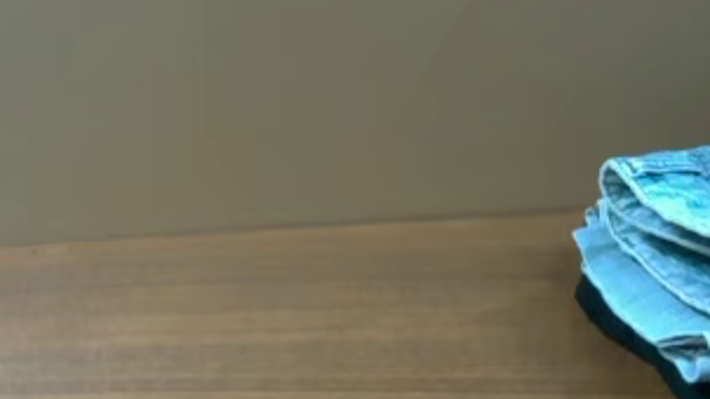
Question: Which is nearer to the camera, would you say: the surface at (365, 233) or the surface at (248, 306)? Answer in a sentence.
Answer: In the depth comparison of the surface at (365, 233) and the surface at (248, 306), the closer one is the surface at (248, 306).

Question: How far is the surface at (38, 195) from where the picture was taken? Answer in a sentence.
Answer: The surface at (38, 195) appears at a camera distance of 66.8 centimetres.

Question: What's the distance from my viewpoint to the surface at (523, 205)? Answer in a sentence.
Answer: The distance from the camera to the surface at (523, 205) is 62.2 centimetres.

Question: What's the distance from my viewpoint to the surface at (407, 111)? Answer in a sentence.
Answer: Looking through the camera, the surface at (407, 111) is about 59.5 centimetres away.

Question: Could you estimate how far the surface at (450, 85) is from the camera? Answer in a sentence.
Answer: The surface at (450, 85) appears at a camera distance of 58.2 centimetres.

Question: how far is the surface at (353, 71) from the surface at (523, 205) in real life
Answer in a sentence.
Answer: The distance separating the surface at (523, 205) and the surface at (353, 71) is roughly 17.4 centimetres.

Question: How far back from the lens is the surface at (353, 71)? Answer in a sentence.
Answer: The photo places the surface at (353, 71) at a depth of 58.4 centimetres.

